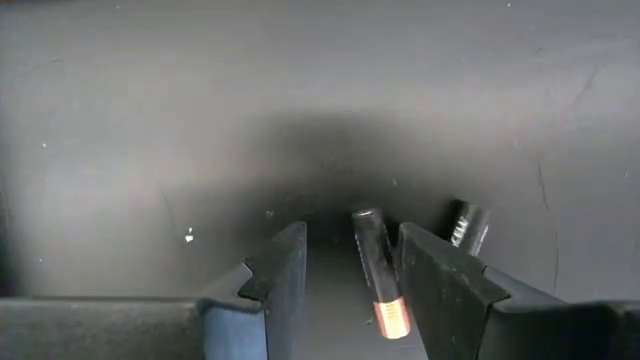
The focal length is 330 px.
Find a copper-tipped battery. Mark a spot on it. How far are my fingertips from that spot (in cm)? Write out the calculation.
Where the fingertips would meet: at (353, 239), depth ~ 11.0 cm
Copper-tipped battery: at (375, 272), depth ~ 10.5 cm
Forward = object depth - fingertip depth = 10.5 - 11.0 = -0.5 cm
Right of the fingertips ~ 0.7 cm
Down from the fingertips ~ 1.0 cm
Distance = sqrt(forward**2 + right**2 + down**2) = sqrt((-0.5)**2 + 0.7**2 + 1.0**2) = 1.3 cm
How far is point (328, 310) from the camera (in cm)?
11.4
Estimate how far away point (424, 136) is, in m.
0.11
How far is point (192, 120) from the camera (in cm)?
10.8
